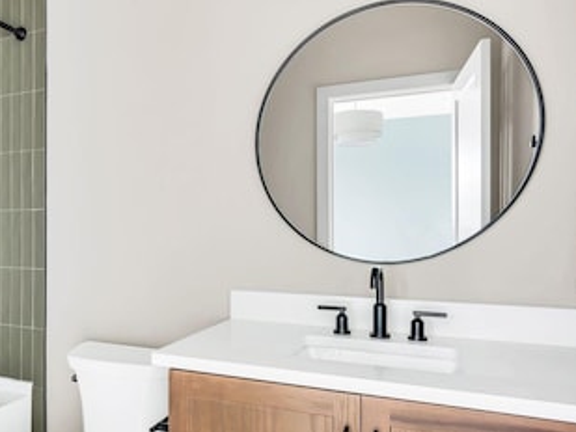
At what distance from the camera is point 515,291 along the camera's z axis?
1570 mm

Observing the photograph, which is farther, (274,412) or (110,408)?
(110,408)

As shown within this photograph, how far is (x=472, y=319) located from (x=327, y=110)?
754mm

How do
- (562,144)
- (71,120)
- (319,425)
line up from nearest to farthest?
(319,425)
(562,144)
(71,120)

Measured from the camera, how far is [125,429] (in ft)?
5.16

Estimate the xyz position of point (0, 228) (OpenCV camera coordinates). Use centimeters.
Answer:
(-126, 5, 208)

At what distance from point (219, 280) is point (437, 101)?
0.87 metres

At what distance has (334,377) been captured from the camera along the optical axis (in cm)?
114

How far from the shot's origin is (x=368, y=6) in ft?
5.56

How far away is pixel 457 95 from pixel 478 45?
14 cm

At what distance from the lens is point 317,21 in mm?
1737

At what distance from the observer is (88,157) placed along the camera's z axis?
1.95m

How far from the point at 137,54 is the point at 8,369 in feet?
4.69

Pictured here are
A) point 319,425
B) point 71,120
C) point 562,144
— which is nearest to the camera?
point 319,425

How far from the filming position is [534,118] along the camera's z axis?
1587mm

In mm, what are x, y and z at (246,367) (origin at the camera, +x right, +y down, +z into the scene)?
(-102, 355, 1191)

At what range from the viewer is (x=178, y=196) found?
1837 mm

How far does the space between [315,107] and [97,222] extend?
92 cm

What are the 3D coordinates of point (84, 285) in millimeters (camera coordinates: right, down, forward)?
(-813, 279, 1936)

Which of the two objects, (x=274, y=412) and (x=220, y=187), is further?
(x=220, y=187)

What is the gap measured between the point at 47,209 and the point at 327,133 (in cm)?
116

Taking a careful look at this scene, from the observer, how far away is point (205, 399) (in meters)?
1.21

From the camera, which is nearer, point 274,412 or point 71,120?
point 274,412
